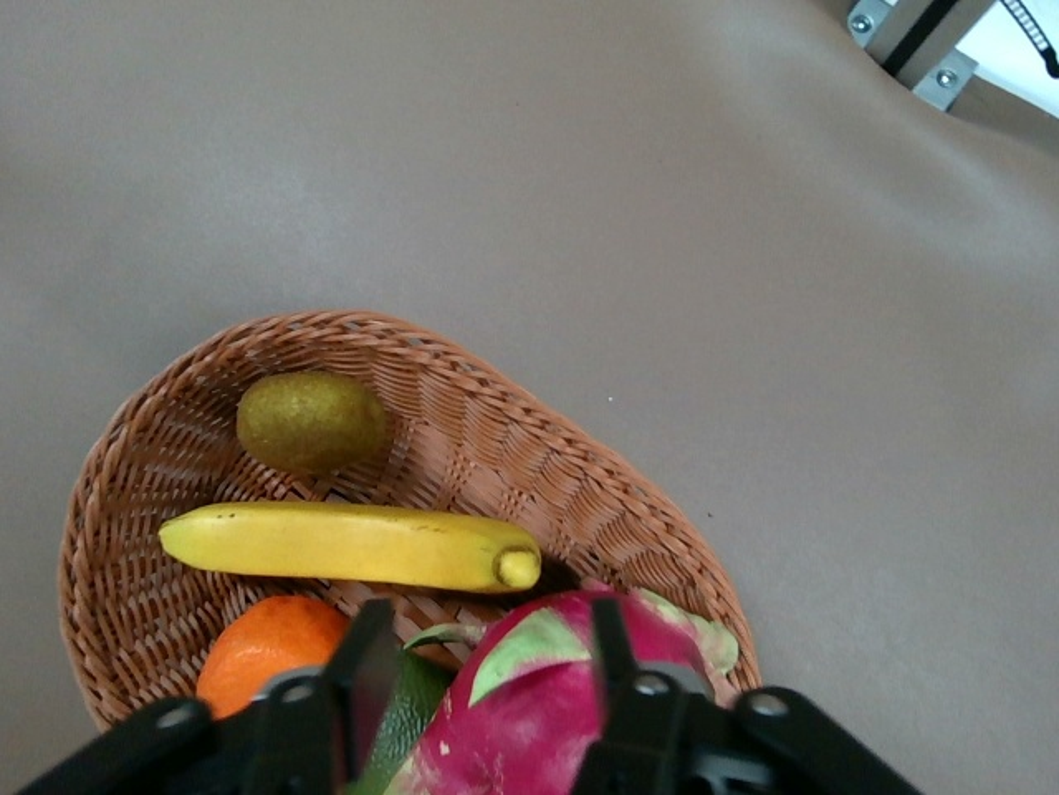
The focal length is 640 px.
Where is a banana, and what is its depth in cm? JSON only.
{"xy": [273, 539], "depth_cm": 30.8}
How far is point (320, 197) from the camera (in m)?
0.387
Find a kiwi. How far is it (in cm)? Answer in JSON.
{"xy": [306, 423], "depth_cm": 29.8}
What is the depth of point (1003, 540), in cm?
34.3
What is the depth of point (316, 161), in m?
0.391
